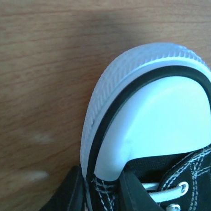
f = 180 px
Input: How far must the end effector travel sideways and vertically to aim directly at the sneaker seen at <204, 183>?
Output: 6 centimetres right, then 1 centimetre down
